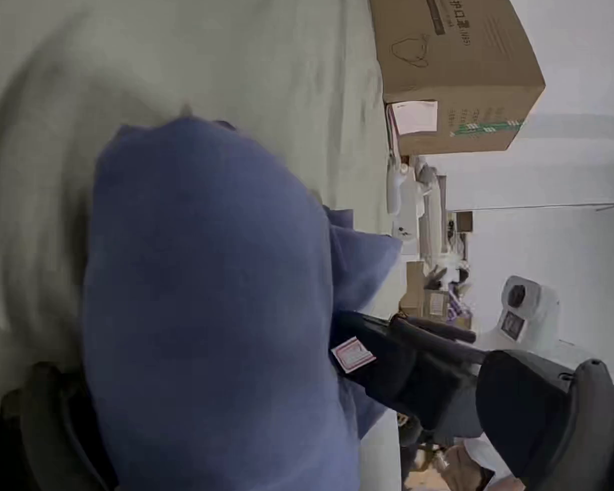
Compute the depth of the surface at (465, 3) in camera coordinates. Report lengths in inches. 23.2 in
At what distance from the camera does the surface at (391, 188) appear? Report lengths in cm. 66.0 cm
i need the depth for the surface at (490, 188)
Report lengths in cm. 252.2 cm
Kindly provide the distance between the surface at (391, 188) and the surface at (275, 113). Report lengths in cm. 55.9 cm
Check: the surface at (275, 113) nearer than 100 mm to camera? no
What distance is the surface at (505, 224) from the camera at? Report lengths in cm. 252.5 cm
